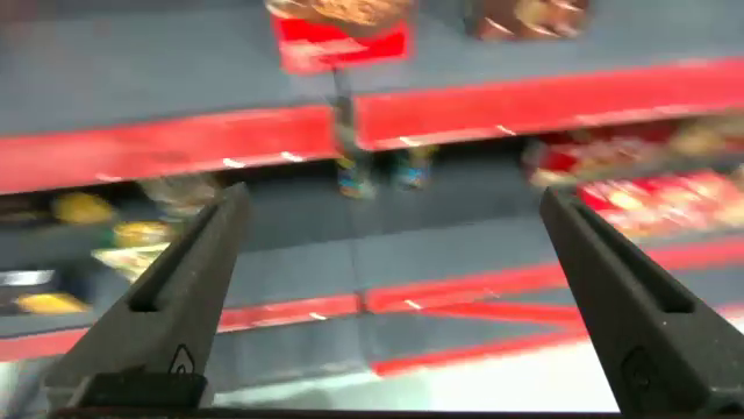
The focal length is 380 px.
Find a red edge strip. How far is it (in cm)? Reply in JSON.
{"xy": [241, 139], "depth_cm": 29.2}
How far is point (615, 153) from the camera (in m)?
0.70
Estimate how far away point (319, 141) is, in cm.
30.4
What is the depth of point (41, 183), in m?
0.29
